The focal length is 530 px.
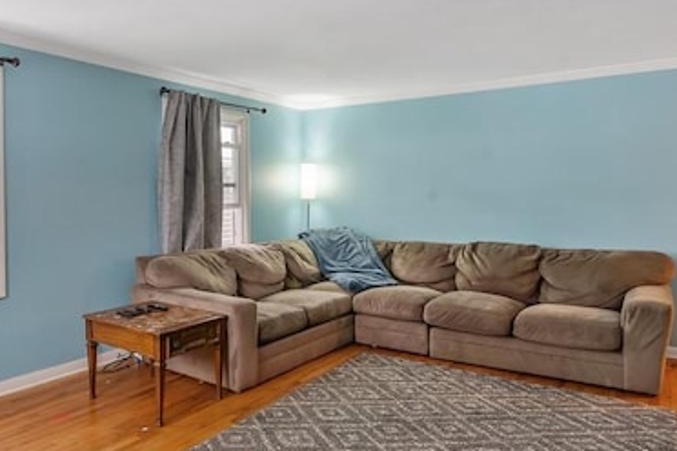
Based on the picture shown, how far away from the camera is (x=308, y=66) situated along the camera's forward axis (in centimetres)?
412

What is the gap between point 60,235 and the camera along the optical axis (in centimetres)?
340

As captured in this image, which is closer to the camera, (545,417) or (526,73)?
(545,417)

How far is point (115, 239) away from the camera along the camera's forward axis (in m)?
3.77

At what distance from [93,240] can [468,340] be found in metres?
2.80

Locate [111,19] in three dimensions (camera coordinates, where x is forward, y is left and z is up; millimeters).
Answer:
(2844, 1306, 1187)

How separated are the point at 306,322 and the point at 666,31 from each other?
299cm

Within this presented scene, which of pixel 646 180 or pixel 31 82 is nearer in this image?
pixel 31 82

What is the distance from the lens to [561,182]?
15.1 feet

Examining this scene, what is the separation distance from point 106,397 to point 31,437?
0.58 m

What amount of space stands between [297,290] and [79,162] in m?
2.05

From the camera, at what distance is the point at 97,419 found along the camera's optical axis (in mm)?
2838

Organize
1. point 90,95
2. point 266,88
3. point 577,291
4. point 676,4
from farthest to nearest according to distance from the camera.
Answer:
point 266,88
point 577,291
point 90,95
point 676,4

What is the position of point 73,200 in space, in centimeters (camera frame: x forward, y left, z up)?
(345, 184, 17)

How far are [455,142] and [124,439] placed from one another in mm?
3706

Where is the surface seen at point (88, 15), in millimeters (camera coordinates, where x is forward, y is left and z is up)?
(2769, 1411, 1182)

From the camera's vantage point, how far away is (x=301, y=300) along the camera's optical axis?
4090mm

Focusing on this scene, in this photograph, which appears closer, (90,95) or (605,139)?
(90,95)

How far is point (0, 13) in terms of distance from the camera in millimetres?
2685

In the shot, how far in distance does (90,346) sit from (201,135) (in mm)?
1936

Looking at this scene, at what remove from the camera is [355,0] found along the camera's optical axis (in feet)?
8.99

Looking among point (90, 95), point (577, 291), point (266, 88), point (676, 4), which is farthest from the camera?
point (266, 88)

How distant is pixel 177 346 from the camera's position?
2888 millimetres
